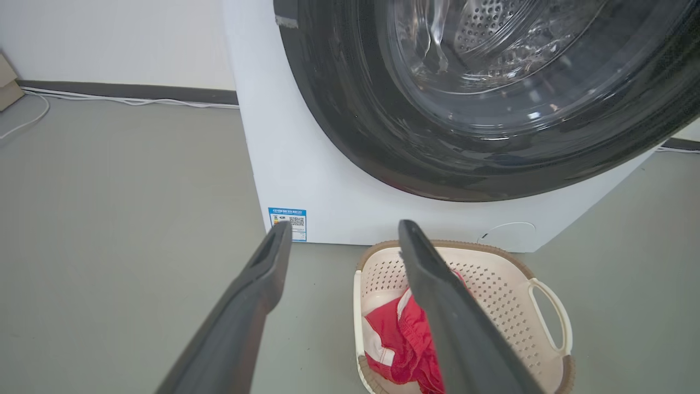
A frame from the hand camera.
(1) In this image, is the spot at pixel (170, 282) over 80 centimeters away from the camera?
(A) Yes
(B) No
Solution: B
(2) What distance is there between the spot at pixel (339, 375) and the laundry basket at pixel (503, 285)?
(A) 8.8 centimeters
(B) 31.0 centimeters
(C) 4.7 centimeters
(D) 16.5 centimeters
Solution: B
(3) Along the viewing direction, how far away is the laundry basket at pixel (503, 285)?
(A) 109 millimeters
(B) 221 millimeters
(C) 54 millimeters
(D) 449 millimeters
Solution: D
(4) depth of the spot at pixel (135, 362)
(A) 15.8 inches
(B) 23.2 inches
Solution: A
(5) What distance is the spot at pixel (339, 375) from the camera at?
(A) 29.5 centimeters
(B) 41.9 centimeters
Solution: B
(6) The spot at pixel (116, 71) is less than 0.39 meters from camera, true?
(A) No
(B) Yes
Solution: A
